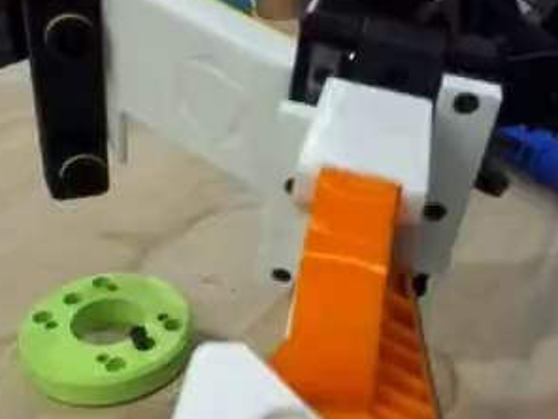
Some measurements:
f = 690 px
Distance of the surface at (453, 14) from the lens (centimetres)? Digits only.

27.7

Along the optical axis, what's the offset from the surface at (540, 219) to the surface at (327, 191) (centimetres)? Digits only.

-34.8

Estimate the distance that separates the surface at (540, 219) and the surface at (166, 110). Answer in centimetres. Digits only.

32.9

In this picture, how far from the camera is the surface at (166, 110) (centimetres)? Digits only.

27.9

